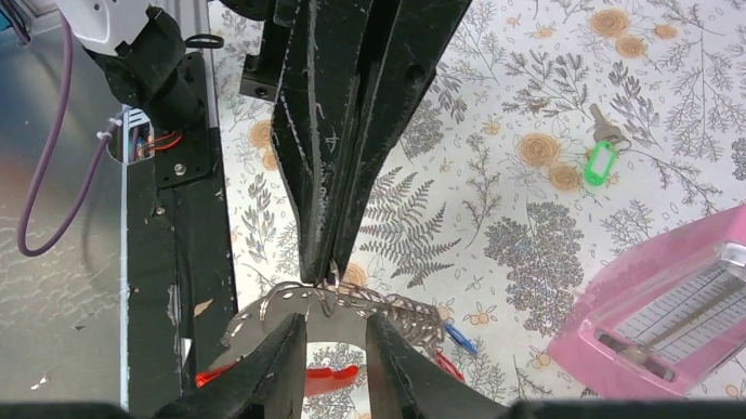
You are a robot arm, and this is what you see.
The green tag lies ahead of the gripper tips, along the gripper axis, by 289 mm.
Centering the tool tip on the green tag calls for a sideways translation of 258 mm to the right.
